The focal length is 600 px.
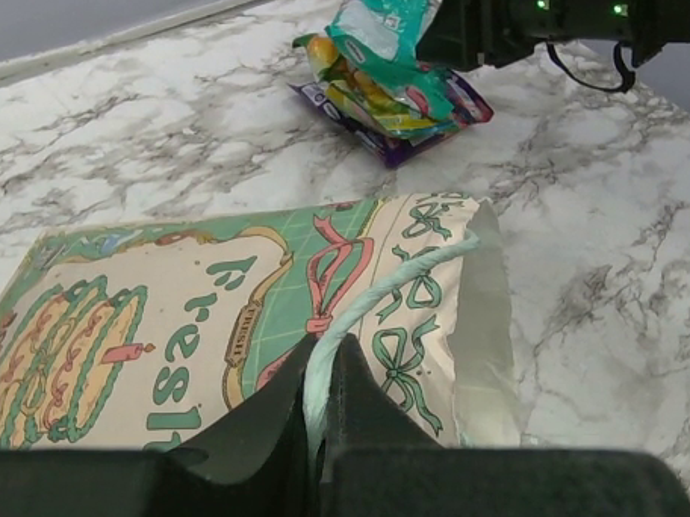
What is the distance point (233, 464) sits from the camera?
2.76 inches

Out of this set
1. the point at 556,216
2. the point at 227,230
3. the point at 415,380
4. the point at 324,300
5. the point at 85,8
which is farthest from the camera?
the point at 85,8

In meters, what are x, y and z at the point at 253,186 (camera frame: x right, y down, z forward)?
(-0.082, -0.064, 0.532)

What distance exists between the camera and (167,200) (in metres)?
0.509

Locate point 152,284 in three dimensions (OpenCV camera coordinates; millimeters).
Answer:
(-80, 11, 248)

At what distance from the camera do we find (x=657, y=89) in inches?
29.14

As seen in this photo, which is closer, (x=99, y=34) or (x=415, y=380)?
(x=415, y=380)

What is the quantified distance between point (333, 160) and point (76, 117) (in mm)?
242

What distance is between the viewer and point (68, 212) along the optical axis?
48.7 centimetres

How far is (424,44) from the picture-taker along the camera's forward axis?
51.5 centimetres

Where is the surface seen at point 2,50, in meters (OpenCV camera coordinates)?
(-0.338, -0.205, 0.589)

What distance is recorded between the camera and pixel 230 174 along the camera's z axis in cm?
53.8

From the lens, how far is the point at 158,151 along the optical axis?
542 mm

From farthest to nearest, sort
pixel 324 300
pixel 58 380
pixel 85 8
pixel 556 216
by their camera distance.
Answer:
pixel 85 8, pixel 556 216, pixel 58 380, pixel 324 300

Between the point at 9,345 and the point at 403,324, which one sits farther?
the point at 9,345

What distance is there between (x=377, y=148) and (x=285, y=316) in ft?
1.251

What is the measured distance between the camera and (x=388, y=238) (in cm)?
20.7

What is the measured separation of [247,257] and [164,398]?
63 millimetres

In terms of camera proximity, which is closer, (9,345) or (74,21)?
(9,345)

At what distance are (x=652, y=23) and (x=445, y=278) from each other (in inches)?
11.84

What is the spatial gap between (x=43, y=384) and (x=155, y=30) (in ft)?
1.737

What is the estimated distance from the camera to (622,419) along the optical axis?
441 mm

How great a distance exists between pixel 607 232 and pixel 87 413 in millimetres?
499
